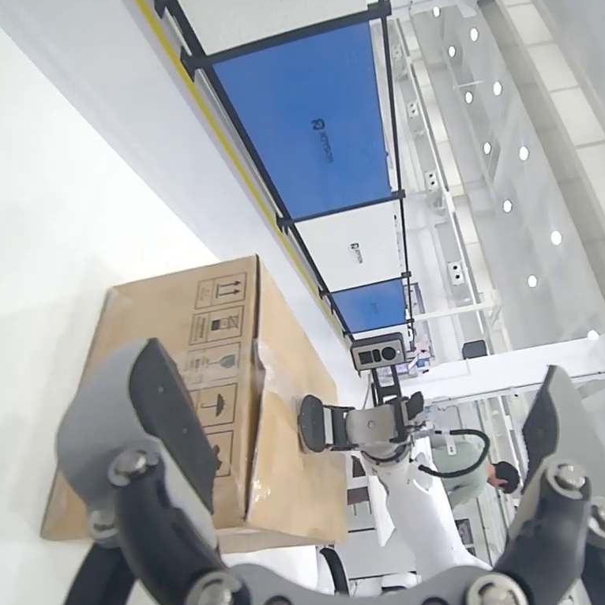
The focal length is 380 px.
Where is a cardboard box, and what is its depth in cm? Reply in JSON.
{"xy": [246, 359], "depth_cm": 30.1}
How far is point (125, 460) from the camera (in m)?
0.073
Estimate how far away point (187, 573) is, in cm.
6.4
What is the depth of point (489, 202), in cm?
739.3
